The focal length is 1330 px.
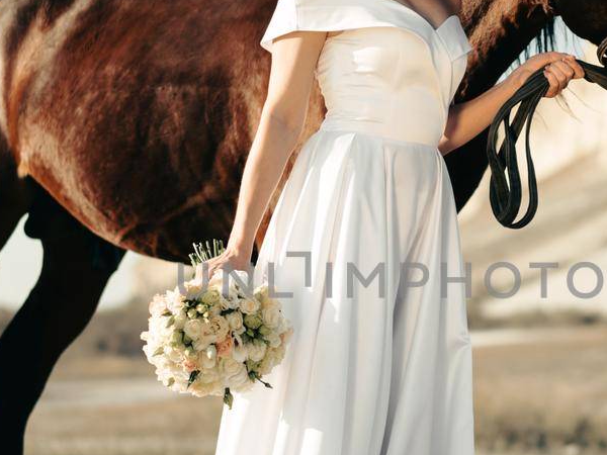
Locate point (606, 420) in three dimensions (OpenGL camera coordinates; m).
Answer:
(3.16, -2.01, -13.62)

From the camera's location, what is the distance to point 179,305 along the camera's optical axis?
3.27 metres

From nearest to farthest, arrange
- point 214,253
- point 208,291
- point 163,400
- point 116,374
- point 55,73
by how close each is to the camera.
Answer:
point 208,291, point 214,253, point 55,73, point 163,400, point 116,374

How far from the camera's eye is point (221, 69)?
4.39 metres

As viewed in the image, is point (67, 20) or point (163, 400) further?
point (163, 400)

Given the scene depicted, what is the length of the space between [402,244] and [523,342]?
25594 millimetres

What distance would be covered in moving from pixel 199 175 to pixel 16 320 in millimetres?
1496

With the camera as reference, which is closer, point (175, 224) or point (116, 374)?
point (175, 224)

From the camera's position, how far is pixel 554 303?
3559 cm

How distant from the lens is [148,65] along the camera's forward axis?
15.2 ft

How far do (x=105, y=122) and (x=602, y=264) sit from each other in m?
34.9

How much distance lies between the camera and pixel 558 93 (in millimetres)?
3673

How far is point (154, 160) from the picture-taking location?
4.55m

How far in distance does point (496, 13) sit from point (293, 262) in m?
1.10

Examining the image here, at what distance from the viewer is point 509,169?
367cm

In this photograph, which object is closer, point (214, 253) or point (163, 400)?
point (214, 253)

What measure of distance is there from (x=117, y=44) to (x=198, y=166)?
65cm

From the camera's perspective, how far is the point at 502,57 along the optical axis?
13.3 feet

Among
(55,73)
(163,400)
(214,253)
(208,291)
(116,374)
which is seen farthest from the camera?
(116,374)

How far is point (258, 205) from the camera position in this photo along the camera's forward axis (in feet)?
11.1

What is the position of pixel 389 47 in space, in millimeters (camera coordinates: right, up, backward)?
(222, 461, -3408)

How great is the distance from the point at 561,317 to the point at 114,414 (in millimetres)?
17145

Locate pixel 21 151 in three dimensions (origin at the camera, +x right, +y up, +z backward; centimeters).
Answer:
(-105, 28, -507)
